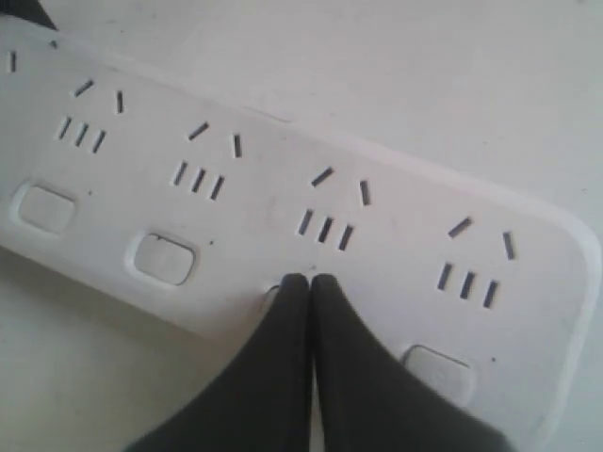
Q: The power strip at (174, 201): how far in front of the fingers, along the direction the hand points? Measure in inches.
A: 0.5 inches
Q: In the gripper's camera frame: up or down to point at the power strip?
A: up
